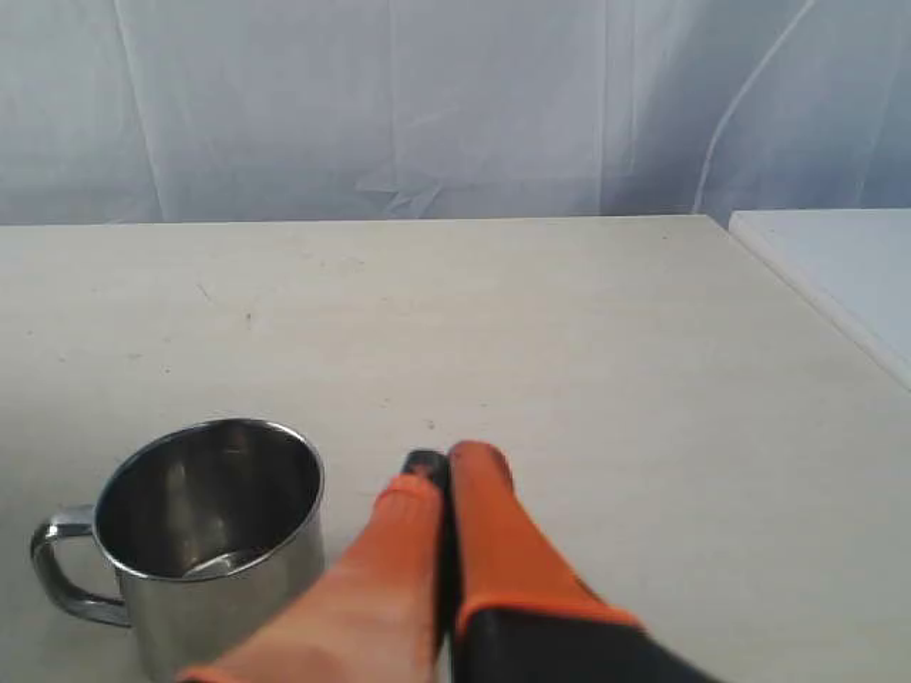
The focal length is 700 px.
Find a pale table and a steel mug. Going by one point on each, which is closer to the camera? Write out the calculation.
Pale table: pixel (599, 327), depth: about 54.0 cm
Steel mug: pixel (199, 535), depth: about 32.2 cm
Depths: 32.2 < 54.0
Answer: steel mug
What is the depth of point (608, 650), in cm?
6.3
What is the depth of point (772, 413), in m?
0.46
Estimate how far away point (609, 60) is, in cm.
68.6
